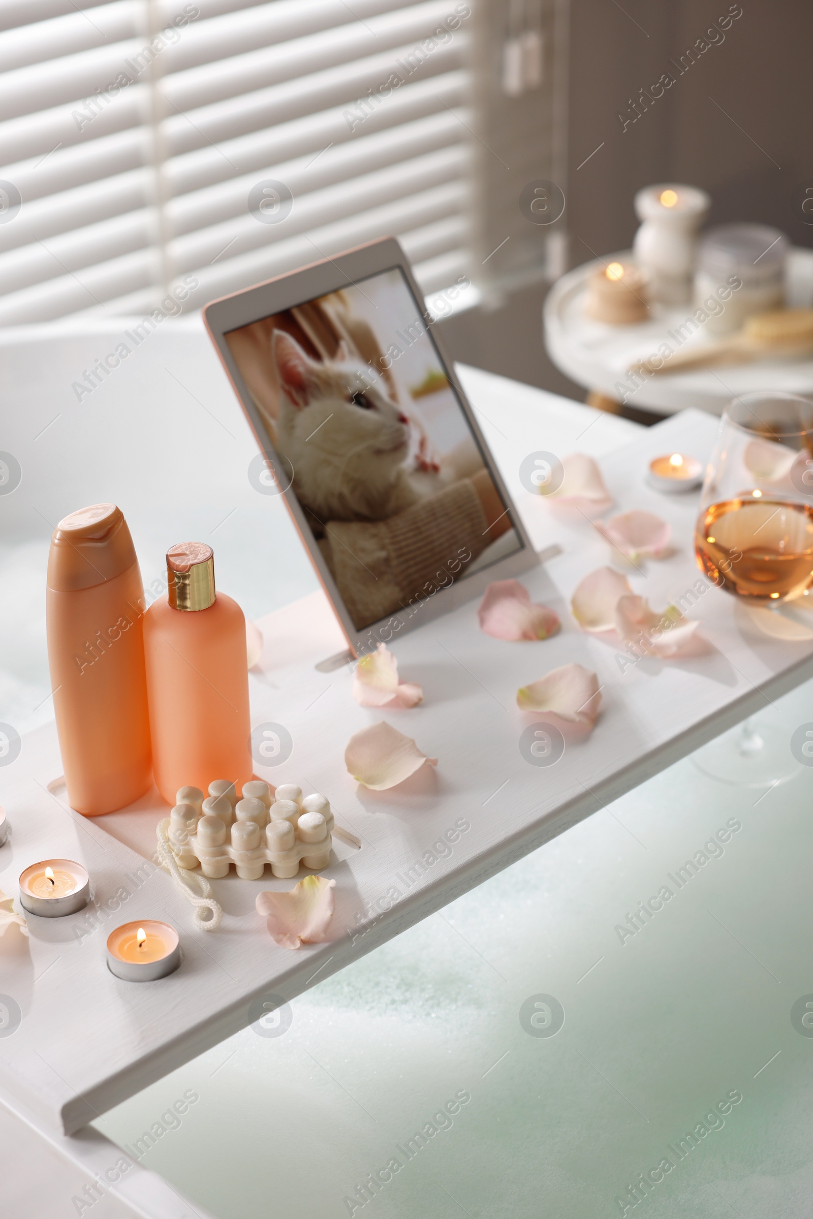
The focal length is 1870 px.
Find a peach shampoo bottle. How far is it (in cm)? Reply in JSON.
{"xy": [99, 660], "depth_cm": 100.9}
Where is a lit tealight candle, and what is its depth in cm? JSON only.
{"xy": [143, 951], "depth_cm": 97.0}
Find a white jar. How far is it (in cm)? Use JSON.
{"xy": [669, 238], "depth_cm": 207.8}
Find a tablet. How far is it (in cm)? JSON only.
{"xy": [368, 439], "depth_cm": 120.2}
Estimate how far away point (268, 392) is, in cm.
116.6
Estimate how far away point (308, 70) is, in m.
2.468
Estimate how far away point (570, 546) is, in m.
1.292
